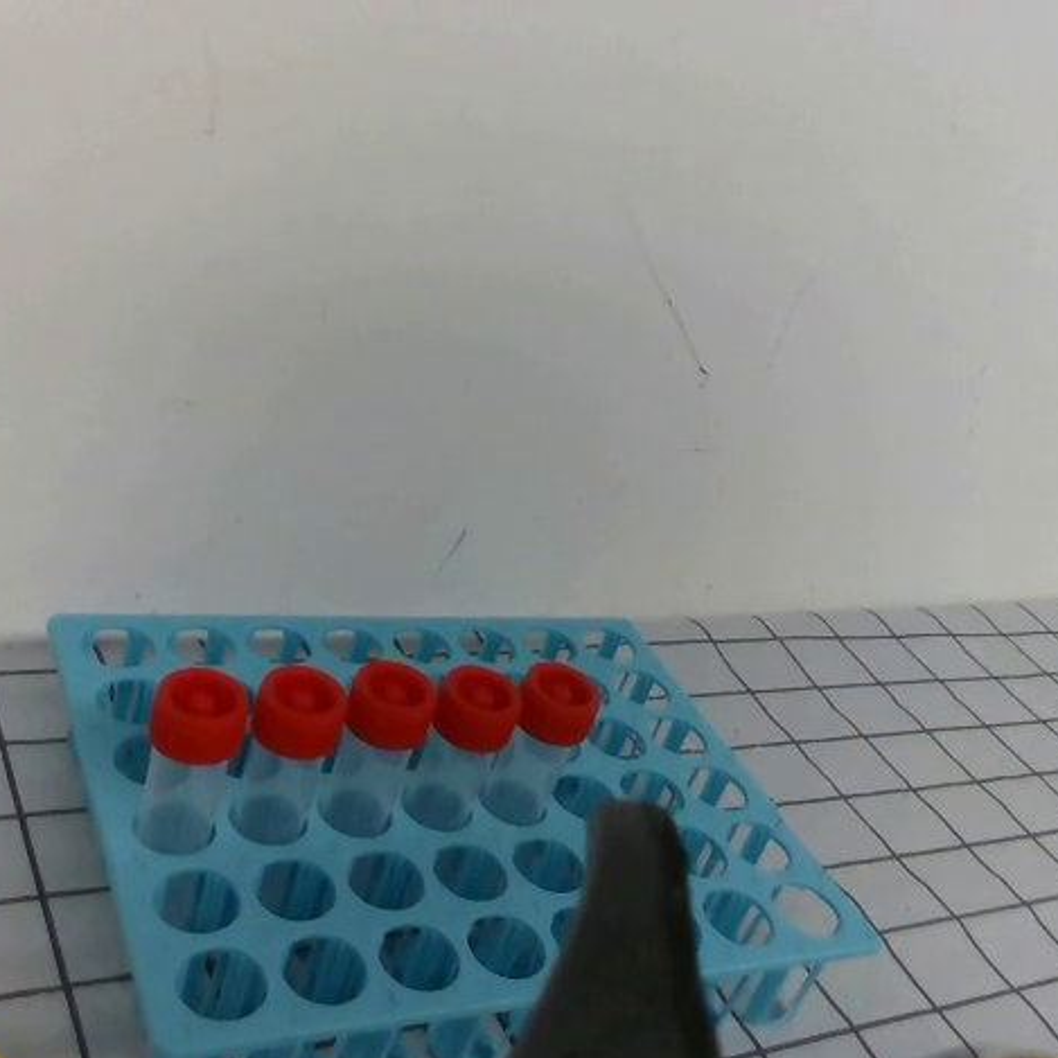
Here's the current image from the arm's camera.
### Would you mind estimating how wide the red cap at <199, 704> is? Roughly is fine.
28 millimetres

### Quick one: depth of the red cap at <199, 704>? Roughly is fine.
437 millimetres

